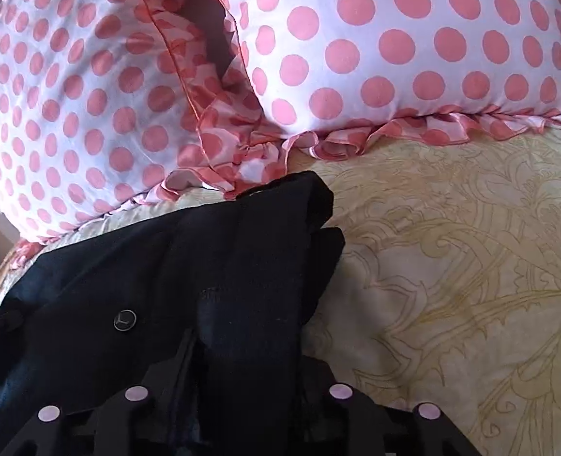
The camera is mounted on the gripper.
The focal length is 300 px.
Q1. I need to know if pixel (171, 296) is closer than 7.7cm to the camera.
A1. nope

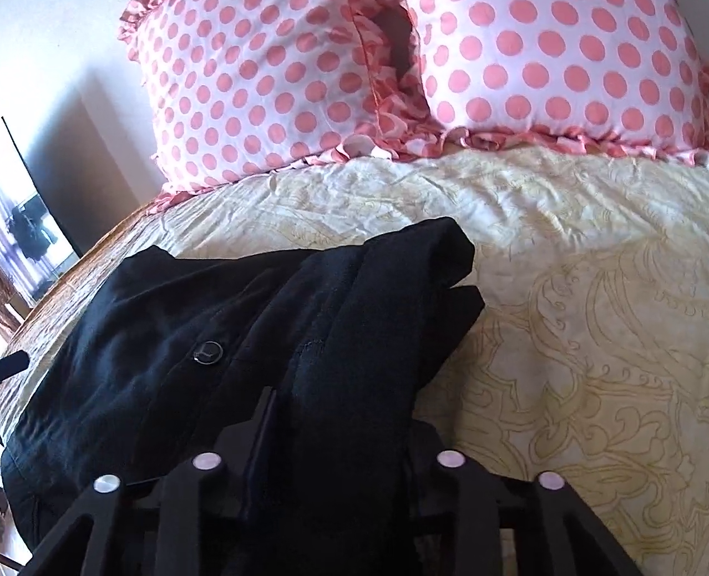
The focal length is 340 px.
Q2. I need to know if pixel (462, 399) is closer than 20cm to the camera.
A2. yep

